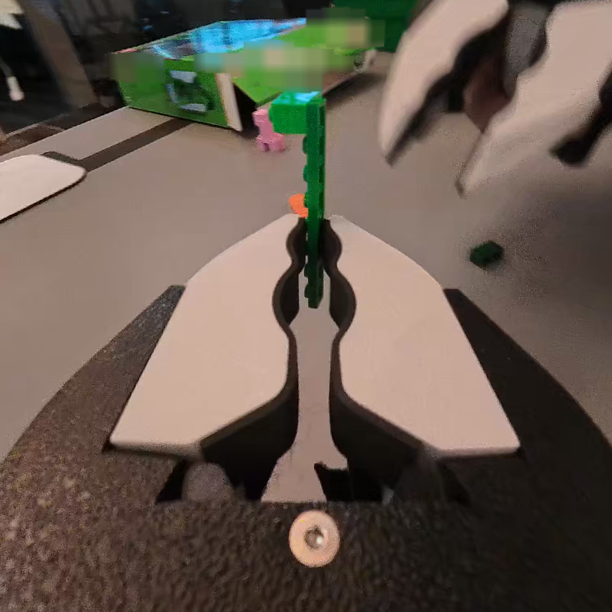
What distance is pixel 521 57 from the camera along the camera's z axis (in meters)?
0.184

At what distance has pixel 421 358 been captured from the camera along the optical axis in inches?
3.14

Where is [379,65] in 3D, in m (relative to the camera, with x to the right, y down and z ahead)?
(0.110, -0.357, 0.569)

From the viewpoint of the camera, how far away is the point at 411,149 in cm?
36.1

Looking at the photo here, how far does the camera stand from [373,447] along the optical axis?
7.3 centimetres

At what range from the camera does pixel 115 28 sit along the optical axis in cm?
317.6

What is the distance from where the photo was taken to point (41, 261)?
323mm

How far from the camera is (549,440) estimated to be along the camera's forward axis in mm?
67

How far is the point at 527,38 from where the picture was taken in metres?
0.177

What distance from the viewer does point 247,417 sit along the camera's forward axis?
0.232 ft

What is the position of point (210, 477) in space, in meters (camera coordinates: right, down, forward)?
(-0.013, 0.023, 0.063)

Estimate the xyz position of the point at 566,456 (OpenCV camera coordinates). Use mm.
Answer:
(39, 22, 66)
